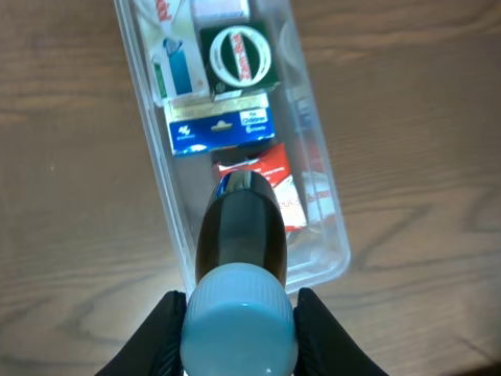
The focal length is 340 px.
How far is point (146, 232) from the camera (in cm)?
35.0
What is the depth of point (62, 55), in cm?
34.6
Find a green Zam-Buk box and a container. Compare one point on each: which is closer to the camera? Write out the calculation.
Green Zam-Buk box: pixel (238, 53), depth ≈ 30.4 cm
Container: pixel (187, 177), depth ≈ 35.5 cm
Compare the depths: 30.4 < 35.5
Closer: green Zam-Buk box
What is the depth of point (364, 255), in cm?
37.0
